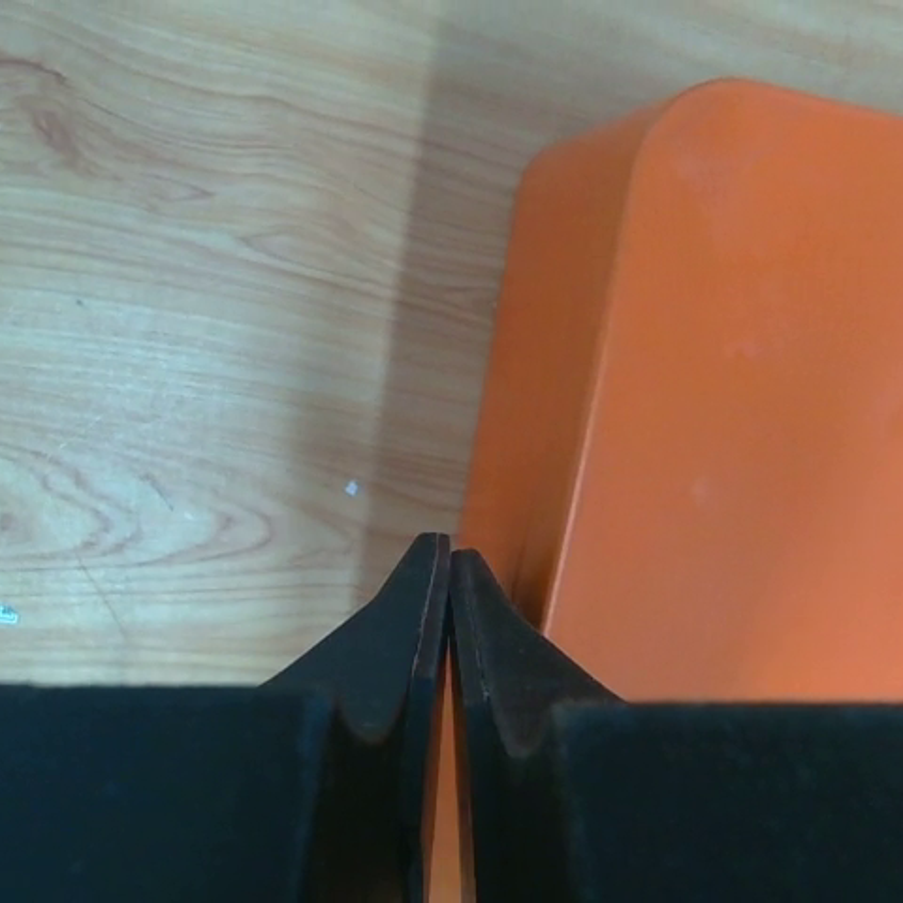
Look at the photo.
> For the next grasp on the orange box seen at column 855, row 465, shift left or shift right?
It's right for the orange box seen at column 855, row 465.
